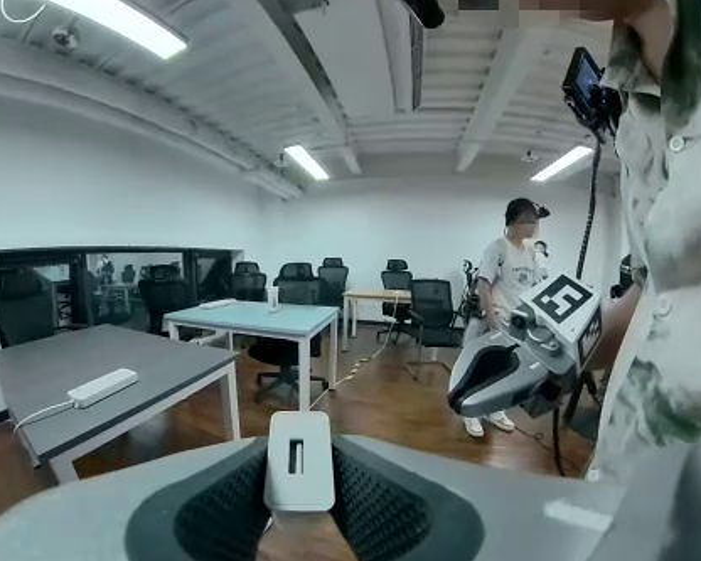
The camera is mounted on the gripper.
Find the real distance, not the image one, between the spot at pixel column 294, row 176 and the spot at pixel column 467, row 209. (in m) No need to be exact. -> 2.77 metres
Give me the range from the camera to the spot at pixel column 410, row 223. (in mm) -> 3949 millimetres
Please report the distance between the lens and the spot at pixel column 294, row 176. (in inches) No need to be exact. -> 163 inches
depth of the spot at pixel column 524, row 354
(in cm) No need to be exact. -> 27 centimetres
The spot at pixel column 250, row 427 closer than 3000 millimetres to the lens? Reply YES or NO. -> YES
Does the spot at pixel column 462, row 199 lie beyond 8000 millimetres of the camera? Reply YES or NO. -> NO
